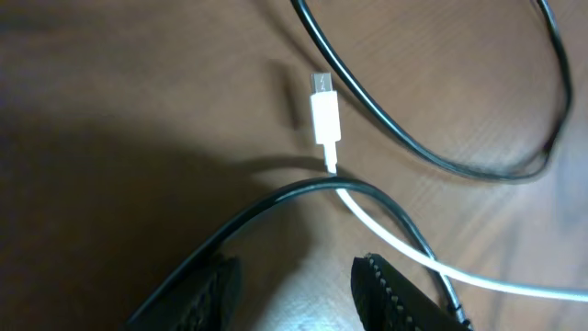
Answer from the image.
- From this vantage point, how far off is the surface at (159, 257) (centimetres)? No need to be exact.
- About 9 centimetres from the camera.
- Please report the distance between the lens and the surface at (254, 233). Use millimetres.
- Close to 105 millimetres.
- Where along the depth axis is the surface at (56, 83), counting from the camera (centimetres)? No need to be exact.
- Close to 9 centimetres.
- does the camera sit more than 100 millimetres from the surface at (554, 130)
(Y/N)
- Y.
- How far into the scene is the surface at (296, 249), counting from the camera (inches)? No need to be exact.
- It's roughly 4 inches from the lens.
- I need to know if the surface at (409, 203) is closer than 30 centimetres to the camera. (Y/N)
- Y.
